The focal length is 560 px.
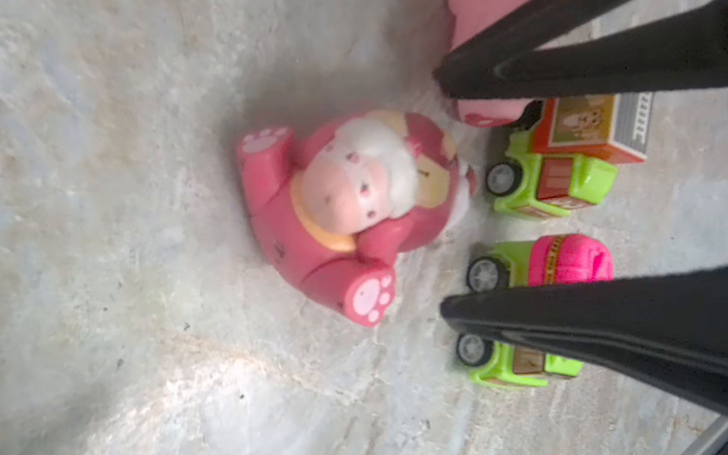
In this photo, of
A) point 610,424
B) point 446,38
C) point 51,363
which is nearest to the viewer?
point 51,363

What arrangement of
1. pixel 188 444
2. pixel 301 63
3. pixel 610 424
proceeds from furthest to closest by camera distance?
1. pixel 610 424
2. pixel 301 63
3. pixel 188 444

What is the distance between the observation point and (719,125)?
1.194 ft

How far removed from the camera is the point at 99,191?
0.382 ft

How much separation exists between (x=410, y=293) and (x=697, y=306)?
9.2cm

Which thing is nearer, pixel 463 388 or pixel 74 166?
pixel 74 166

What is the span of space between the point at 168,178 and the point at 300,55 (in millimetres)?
52

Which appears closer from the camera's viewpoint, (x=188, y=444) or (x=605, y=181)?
(x=188, y=444)

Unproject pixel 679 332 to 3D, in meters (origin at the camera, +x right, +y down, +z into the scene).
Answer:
(0.049, 0.017, 0.111)

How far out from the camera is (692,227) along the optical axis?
0.348 meters

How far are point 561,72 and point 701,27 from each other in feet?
0.104

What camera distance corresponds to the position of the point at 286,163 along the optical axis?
0.429 ft

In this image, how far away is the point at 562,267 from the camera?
0.652 ft

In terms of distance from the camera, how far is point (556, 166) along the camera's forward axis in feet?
0.683

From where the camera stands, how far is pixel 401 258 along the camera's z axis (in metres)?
0.190

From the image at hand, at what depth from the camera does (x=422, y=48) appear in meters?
0.194

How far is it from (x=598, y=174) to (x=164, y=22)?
145 mm

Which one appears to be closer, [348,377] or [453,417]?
[348,377]

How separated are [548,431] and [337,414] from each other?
0.393 feet

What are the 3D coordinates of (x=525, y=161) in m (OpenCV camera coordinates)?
(0.049, -0.020, 0.213)

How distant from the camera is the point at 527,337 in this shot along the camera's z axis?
0.142 metres

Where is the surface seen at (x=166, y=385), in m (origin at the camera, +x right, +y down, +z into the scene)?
(-0.048, 0.037, 0.130)

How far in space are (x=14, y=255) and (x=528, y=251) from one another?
16.2 centimetres
